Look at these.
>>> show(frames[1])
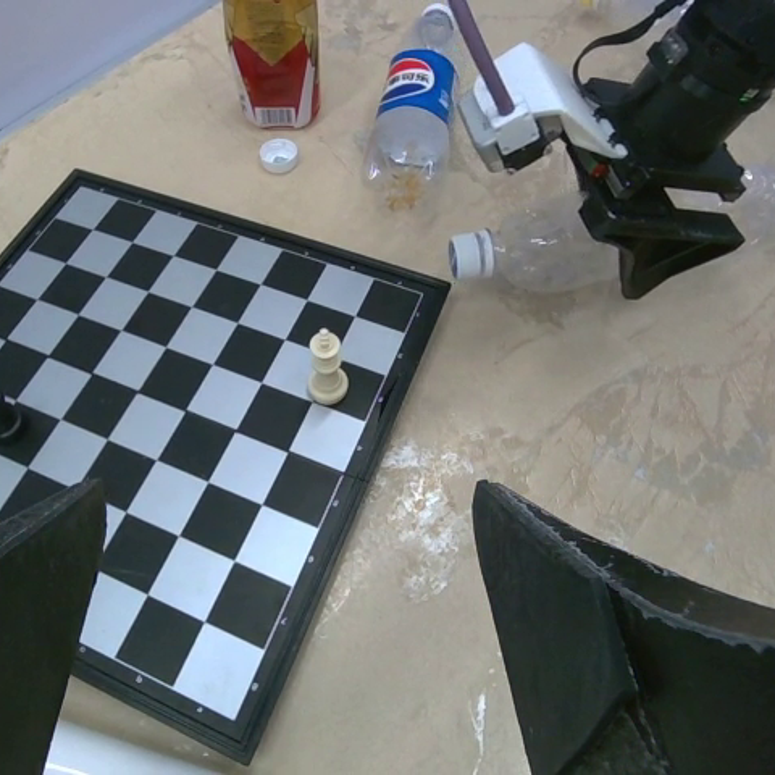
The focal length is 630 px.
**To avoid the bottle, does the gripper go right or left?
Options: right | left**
right

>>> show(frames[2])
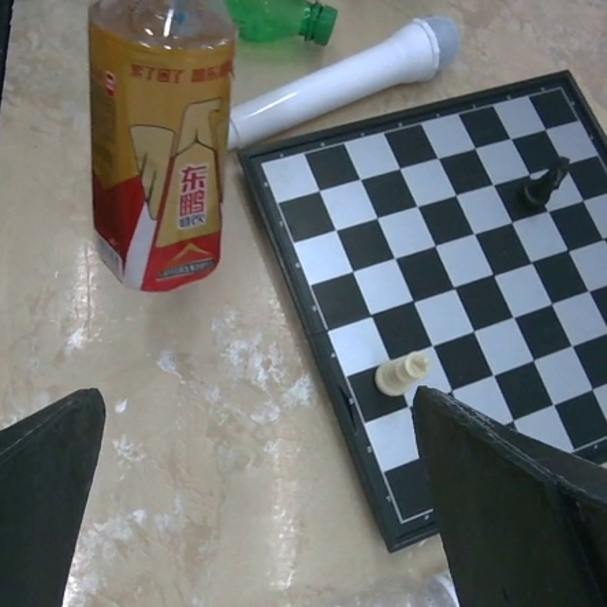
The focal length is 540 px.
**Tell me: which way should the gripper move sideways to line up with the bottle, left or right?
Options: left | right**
left

